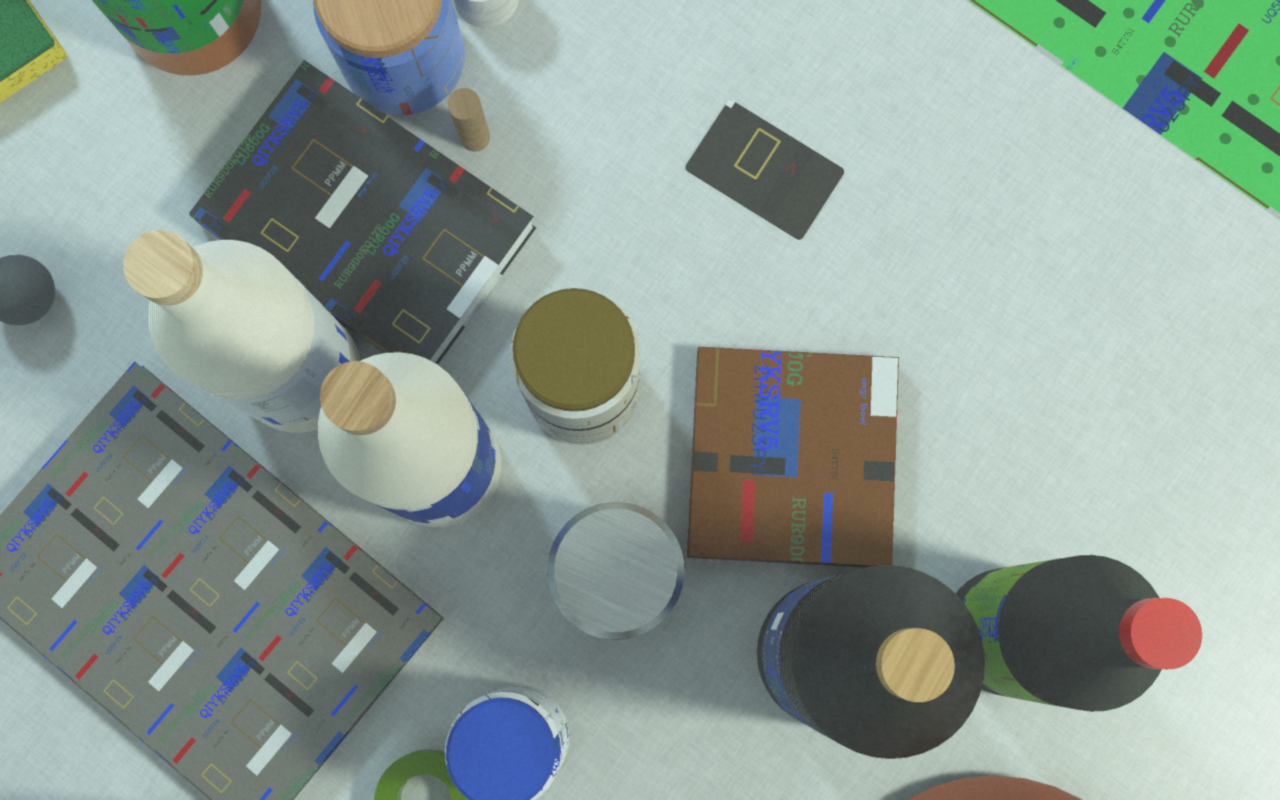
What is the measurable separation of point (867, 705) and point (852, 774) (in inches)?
10.90

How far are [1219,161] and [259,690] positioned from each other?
1.407 m

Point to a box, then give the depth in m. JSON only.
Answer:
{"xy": [793, 457], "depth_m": 0.984}

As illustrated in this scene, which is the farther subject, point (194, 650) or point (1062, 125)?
point (1062, 125)

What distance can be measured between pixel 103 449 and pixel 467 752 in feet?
1.014

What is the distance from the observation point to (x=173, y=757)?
962 mm

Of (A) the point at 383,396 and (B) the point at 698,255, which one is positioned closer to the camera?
(A) the point at 383,396

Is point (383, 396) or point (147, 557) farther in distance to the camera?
point (147, 557)

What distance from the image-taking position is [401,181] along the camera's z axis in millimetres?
997

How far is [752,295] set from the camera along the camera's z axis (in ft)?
3.340

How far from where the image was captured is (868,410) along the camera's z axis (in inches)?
38.90

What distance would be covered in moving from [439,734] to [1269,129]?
139.7 centimetres

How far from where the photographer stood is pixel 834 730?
747 mm

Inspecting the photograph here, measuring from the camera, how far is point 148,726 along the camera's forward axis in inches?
37.96

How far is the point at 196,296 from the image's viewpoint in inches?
28.93

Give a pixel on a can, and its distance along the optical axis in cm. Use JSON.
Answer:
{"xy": [615, 570], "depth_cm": 88.5}

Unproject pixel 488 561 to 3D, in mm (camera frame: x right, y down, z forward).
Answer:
(-91, 97, 995)

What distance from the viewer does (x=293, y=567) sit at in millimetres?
977

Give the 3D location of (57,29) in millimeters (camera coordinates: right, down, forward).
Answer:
(-367, -233, 1040)
